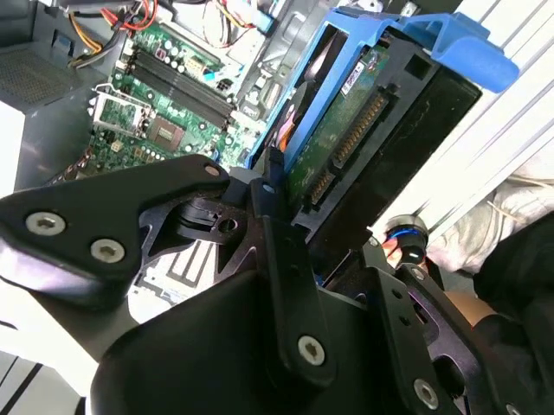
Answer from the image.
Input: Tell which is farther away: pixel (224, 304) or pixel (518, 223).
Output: Pixel (518, 223).
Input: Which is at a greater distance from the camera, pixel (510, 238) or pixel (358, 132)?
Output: Pixel (510, 238).
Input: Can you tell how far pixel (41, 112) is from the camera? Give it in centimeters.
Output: 33.6 cm.
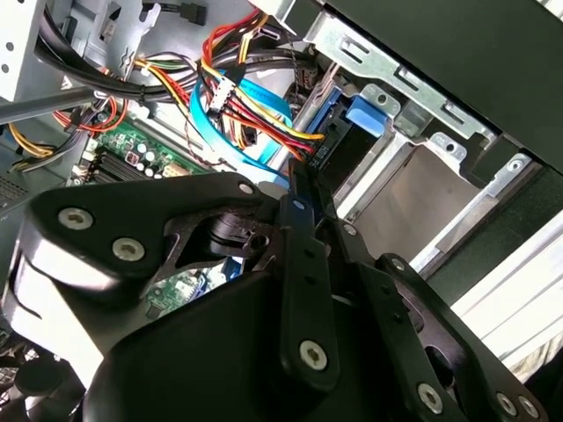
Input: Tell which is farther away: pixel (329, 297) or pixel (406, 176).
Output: Pixel (406, 176).
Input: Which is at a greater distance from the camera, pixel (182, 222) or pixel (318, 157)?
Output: Pixel (318, 157).
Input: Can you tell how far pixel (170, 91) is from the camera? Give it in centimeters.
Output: 22.8 cm.
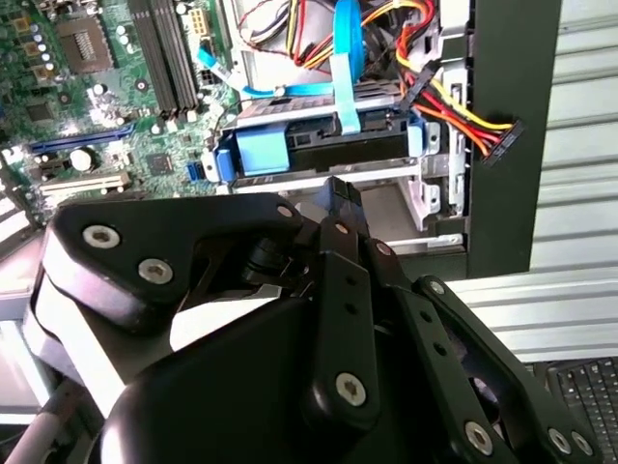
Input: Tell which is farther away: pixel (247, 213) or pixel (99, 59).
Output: Pixel (99, 59).
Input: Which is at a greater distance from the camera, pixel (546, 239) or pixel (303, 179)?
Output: Pixel (546, 239).
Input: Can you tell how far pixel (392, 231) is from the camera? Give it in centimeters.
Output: 24.3 cm.
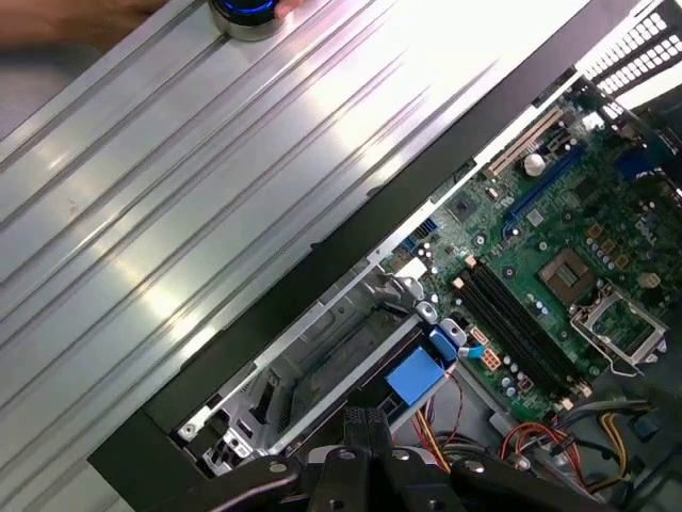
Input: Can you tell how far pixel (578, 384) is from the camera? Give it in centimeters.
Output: 35.9 cm.
